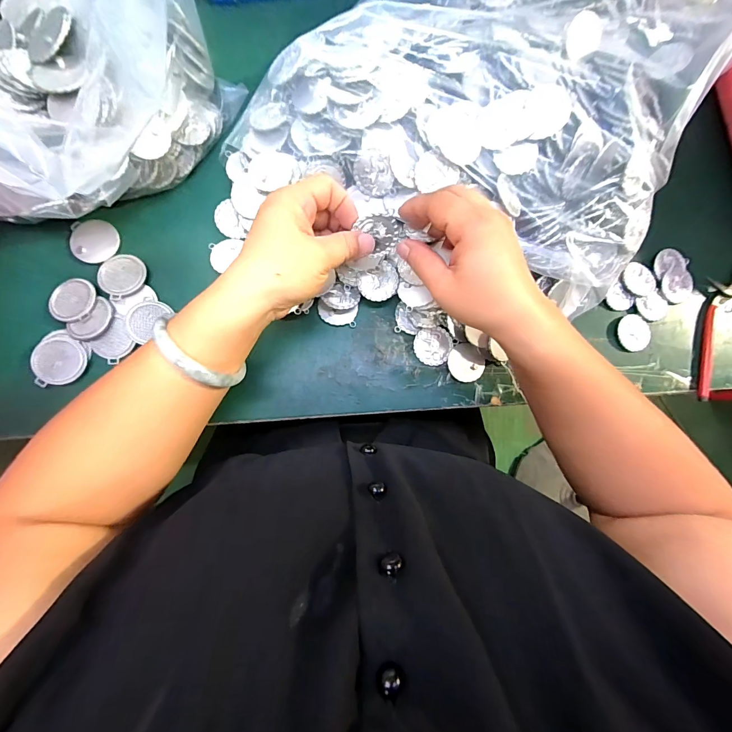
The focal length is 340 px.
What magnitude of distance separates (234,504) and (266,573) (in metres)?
0.046

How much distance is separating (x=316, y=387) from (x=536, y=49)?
35.6 centimetres

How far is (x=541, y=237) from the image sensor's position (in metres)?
0.299

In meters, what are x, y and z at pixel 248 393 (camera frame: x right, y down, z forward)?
(-0.109, 0.026, 0.318)

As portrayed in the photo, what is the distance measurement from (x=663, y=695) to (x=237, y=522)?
0.637ft

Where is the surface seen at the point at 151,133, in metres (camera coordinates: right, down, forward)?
(-0.177, -0.192, 0.284)

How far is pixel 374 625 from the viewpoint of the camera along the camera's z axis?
0.458 ft

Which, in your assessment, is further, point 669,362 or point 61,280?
point 669,362

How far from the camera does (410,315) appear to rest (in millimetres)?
329

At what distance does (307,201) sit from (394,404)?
187 millimetres

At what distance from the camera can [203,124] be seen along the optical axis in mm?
322

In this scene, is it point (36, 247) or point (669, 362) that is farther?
point (669, 362)

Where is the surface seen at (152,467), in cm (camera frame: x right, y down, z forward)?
(-14.7, 7.0, 23.8)

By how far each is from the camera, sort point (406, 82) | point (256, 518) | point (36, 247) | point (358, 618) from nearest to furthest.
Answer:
point (358, 618) < point (256, 518) < point (406, 82) < point (36, 247)

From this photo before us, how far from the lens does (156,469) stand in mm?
242

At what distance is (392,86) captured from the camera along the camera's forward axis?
282mm

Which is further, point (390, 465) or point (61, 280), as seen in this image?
point (61, 280)

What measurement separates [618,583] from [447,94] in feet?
1.187

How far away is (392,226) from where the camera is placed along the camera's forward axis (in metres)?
0.263

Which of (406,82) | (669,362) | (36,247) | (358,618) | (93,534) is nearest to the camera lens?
(358,618)

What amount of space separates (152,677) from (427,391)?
0.859 ft

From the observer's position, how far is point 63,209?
28.6 cm

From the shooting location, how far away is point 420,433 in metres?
0.354
